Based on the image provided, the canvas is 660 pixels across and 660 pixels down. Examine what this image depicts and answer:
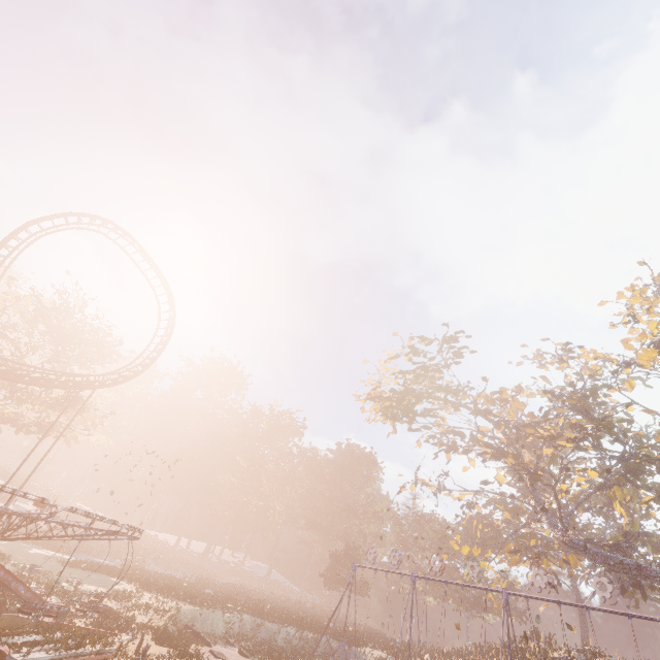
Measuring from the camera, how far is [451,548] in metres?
55.6

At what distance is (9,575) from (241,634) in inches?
758

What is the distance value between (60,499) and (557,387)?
74.4 metres

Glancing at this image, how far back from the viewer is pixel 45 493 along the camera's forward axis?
49.2 meters

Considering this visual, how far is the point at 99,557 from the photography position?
125 feet

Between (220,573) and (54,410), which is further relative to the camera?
(220,573)

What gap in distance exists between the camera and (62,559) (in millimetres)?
27719

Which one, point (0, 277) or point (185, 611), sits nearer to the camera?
point (185, 611)

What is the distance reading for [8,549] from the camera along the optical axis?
2494 cm

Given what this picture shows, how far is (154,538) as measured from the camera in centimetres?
7206

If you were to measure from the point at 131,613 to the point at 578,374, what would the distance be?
118 ft

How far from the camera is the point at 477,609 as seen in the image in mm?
46938

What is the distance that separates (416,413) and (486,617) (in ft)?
143

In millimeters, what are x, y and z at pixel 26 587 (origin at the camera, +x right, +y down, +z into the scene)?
(-12309, 10428, 13375)

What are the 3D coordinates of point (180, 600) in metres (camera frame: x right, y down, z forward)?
(-11.15, 20.25, 24.69)

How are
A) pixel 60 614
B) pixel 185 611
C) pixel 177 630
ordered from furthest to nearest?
pixel 185 611 → pixel 177 630 → pixel 60 614

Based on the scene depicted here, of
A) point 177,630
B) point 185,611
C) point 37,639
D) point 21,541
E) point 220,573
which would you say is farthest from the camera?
point 220,573

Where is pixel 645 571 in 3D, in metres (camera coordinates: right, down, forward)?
(19.97, 15.33, 20.92)

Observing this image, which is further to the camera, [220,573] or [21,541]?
[220,573]

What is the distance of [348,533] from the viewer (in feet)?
185

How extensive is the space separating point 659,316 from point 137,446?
8690 cm

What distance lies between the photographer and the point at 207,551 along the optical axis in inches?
2662

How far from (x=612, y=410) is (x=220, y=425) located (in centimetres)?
7167
